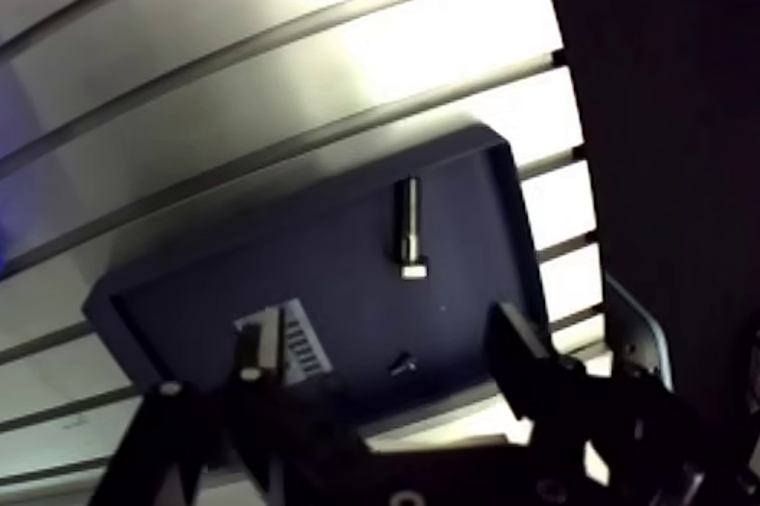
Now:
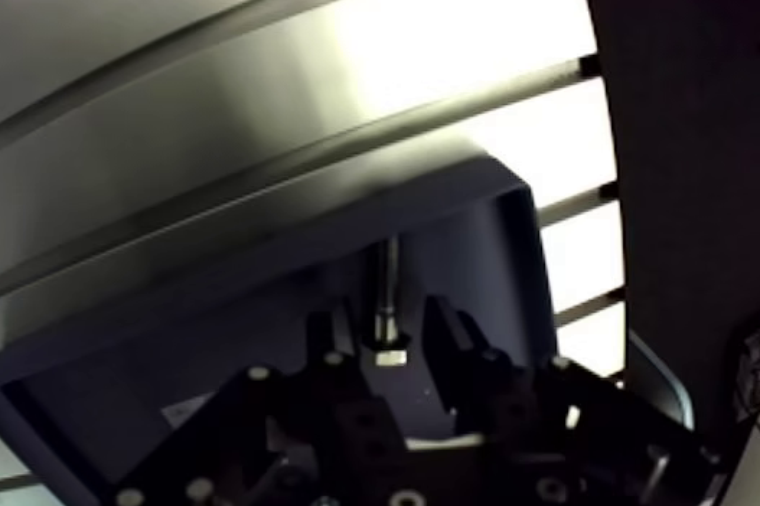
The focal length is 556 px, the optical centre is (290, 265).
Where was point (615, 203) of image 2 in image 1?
[583, 162]
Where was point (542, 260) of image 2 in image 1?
[522, 202]
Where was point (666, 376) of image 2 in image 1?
[644, 316]
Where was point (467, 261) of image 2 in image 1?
[469, 203]
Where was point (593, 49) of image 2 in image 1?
[560, 45]
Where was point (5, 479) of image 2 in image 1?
[91, 398]
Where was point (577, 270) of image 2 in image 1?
[555, 215]
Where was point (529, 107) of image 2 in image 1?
[512, 89]
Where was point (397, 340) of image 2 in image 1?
[418, 260]
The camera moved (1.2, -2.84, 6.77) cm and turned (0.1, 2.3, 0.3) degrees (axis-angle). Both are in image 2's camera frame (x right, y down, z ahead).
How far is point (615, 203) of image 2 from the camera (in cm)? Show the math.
Same point in image 1: (583, 162)
Lens distortion: too large to triangulate
Estimated depth ≈ 18.9 cm
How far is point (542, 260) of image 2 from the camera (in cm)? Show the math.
Same point in image 1: (522, 202)
Lens distortion: too large to triangulate
Estimated depth ≈ 16.0 cm
